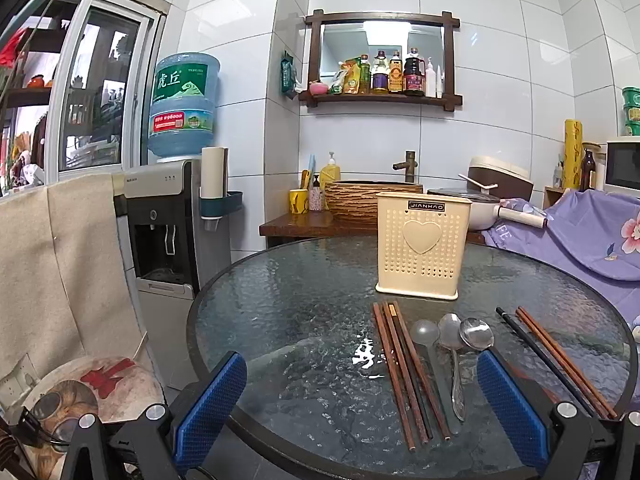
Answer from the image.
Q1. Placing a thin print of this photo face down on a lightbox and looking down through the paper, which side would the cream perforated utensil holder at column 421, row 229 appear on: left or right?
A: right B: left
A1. B: left

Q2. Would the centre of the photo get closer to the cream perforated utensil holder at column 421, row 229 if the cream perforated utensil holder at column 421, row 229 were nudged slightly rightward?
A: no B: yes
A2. A: no

